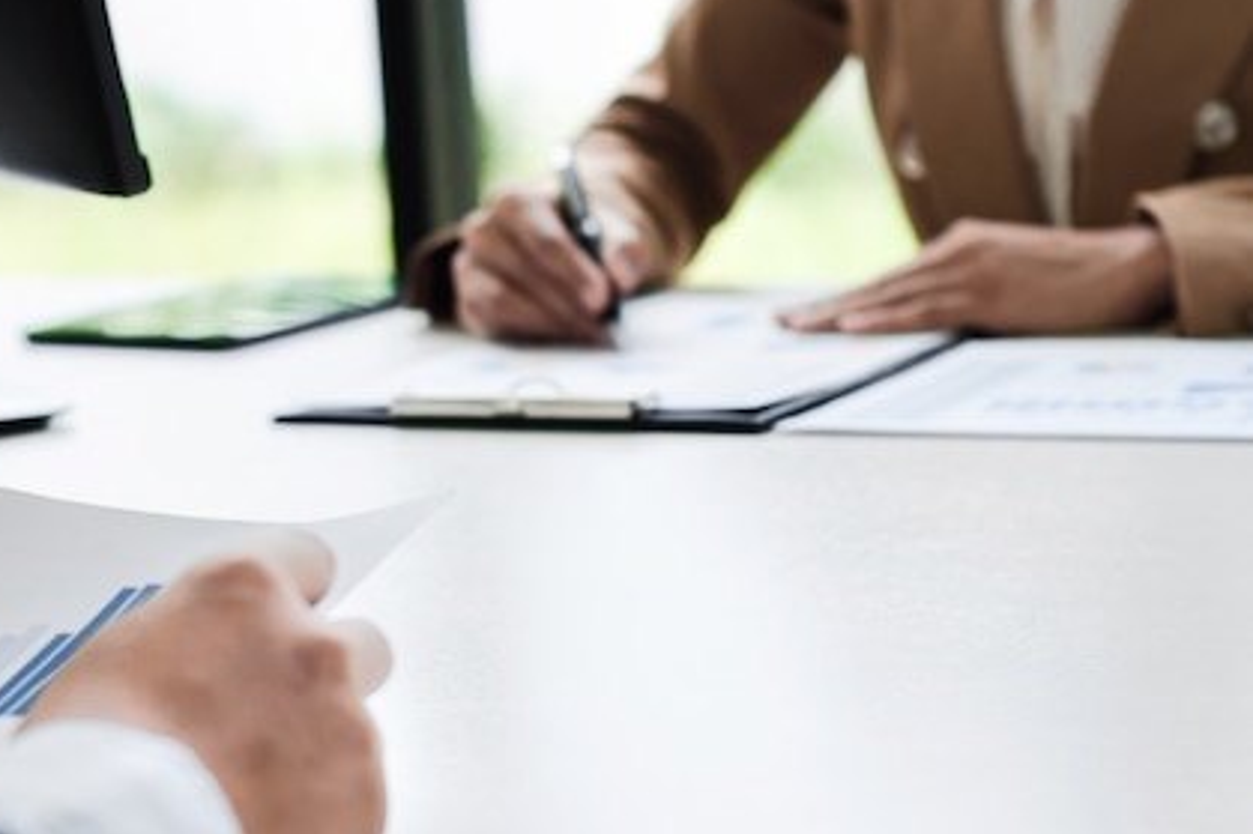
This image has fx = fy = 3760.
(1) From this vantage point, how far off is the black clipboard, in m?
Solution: 1.57
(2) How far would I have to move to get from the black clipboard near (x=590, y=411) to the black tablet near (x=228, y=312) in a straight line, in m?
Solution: 0.41
